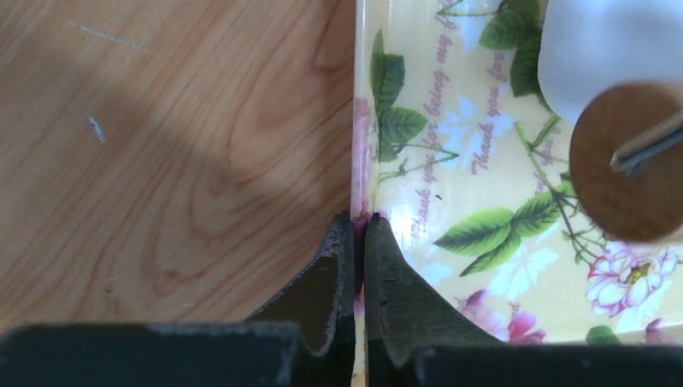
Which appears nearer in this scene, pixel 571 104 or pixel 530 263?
pixel 571 104

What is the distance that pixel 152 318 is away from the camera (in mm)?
154

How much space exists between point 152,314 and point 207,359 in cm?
13.0

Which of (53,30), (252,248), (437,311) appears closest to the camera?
(437,311)

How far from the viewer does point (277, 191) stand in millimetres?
146

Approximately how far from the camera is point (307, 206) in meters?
0.150

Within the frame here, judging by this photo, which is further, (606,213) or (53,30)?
(53,30)

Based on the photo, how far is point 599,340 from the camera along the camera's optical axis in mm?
189

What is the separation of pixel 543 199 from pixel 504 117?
3.2 centimetres

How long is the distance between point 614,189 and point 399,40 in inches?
2.64

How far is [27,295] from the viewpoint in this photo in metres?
0.144

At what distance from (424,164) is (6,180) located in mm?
108

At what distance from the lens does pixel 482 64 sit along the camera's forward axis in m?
0.140

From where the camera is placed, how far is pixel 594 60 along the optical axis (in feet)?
0.432

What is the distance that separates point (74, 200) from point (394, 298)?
0.092 meters

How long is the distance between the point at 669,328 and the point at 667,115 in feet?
0.487

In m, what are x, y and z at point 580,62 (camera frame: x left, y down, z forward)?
(-0.063, -0.035, 0.133)

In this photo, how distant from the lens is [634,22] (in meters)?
0.127

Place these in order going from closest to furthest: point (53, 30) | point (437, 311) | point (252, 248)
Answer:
point (437, 311) < point (53, 30) < point (252, 248)

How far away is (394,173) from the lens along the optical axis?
0.148 meters

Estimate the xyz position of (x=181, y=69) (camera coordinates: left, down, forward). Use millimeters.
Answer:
(40, -31, 129)

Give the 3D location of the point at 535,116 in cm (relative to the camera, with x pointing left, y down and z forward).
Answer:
(-5.7, -2.3, 14.9)

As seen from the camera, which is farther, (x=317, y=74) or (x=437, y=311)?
(x=317, y=74)
